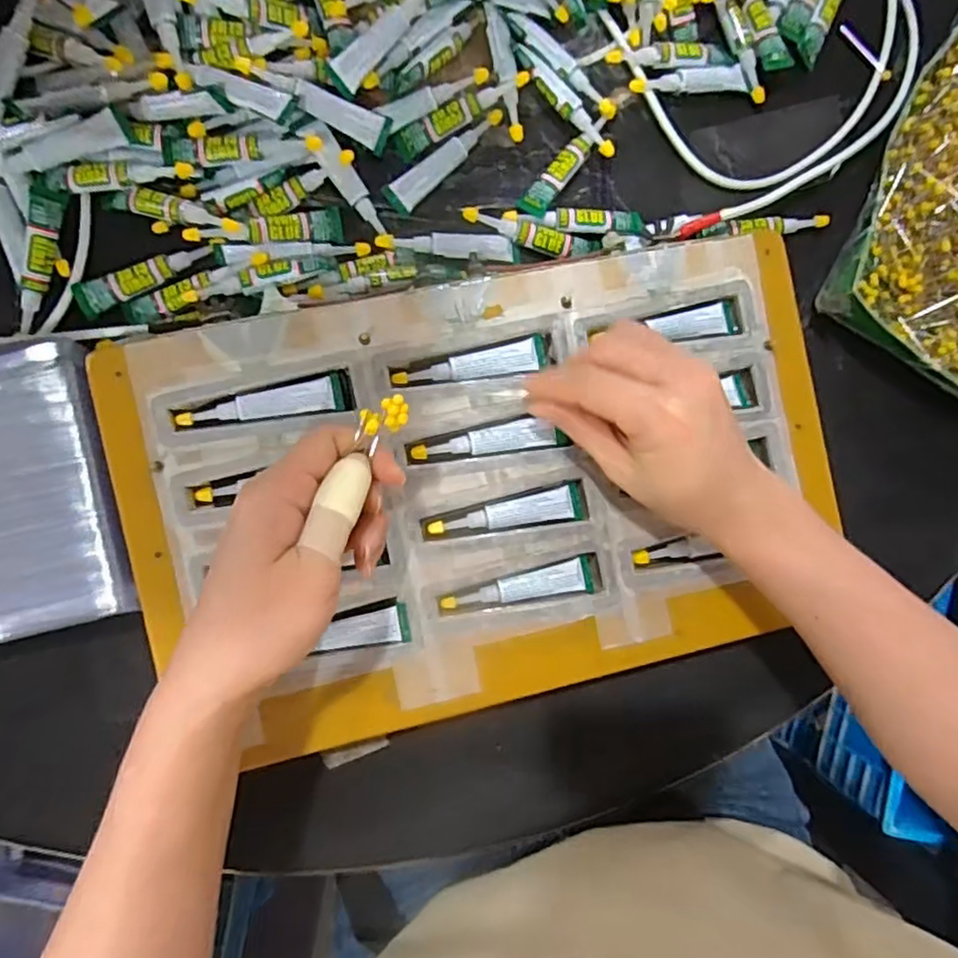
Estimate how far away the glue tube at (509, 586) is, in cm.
35.6
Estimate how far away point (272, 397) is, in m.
0.34
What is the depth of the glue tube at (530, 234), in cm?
38.3
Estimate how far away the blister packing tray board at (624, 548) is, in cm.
35.2
